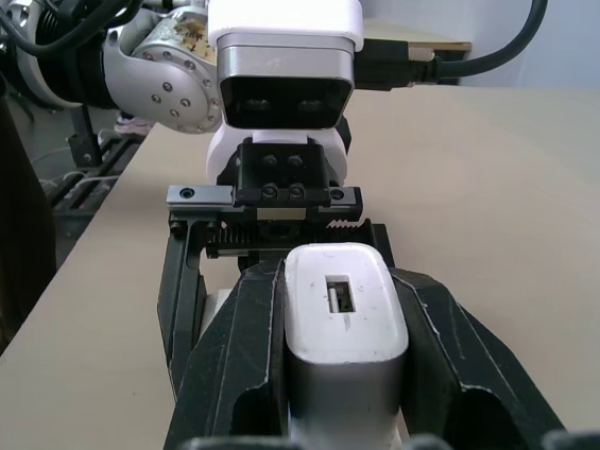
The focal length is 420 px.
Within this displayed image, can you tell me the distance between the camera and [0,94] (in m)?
0.25

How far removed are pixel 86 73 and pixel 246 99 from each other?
146mm

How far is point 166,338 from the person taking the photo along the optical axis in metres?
0.12

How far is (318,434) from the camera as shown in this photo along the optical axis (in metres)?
0.08

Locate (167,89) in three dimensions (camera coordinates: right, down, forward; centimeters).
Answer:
(-7.0, -7.2, 22.4)

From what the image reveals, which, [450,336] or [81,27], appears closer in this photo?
[450,336]

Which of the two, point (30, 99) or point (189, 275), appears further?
point (30, 99)

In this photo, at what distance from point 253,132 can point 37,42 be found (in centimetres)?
14.9

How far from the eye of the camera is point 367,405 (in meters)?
0.07

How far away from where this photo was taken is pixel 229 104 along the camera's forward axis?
13.6 cm

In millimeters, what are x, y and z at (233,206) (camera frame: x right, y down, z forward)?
(-24, -7, 153)

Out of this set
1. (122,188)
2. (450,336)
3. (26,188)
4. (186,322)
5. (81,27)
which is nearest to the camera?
(450,336)

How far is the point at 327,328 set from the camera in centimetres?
7.4

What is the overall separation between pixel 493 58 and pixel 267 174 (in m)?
0.09

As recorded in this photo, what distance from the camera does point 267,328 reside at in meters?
0.07

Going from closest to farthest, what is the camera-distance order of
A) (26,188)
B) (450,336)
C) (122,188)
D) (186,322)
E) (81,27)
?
1. (450,336)
2. (186,322)
3. (81,27)
4. (122,188)
5. (26,188)

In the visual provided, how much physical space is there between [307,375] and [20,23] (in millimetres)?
247

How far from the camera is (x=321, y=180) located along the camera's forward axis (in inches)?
6.12

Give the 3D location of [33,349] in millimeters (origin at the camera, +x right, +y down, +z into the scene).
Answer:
(-109, 51, 169)

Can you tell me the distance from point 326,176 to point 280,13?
6.0 cm

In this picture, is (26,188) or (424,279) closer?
(424,279)

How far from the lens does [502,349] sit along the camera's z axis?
0.212 ft

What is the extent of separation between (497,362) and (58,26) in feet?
0.87
